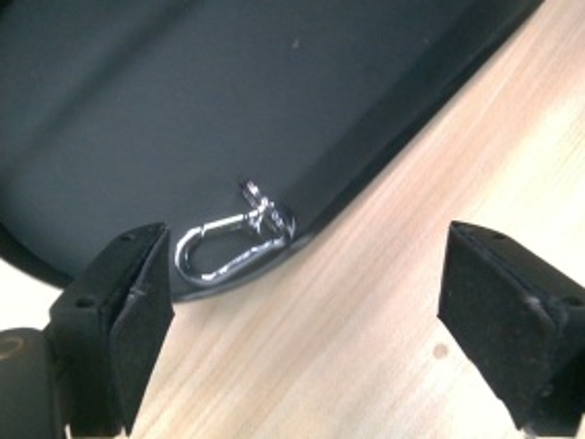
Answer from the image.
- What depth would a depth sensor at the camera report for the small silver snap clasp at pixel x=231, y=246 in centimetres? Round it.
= 17
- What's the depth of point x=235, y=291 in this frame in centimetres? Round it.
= 17
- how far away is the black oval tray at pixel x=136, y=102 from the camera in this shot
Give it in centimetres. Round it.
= 17
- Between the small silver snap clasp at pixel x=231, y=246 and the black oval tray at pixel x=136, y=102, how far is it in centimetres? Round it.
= 7
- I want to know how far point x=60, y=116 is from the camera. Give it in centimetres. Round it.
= 17
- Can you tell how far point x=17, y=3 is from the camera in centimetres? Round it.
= 17
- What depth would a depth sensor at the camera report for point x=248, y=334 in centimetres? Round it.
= 17
